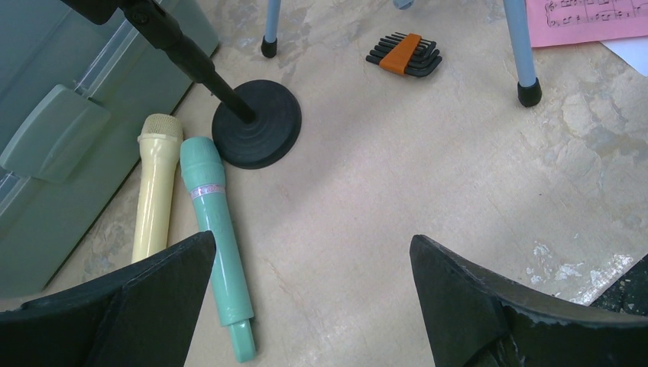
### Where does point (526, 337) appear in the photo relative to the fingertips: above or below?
below

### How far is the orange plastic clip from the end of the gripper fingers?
271 mm

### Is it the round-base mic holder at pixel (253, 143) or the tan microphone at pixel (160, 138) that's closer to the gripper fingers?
the round-base mic holder

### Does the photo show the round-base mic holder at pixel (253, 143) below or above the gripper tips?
above

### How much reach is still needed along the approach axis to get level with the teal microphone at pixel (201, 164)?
170 mm

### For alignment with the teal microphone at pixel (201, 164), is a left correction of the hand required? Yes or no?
yes

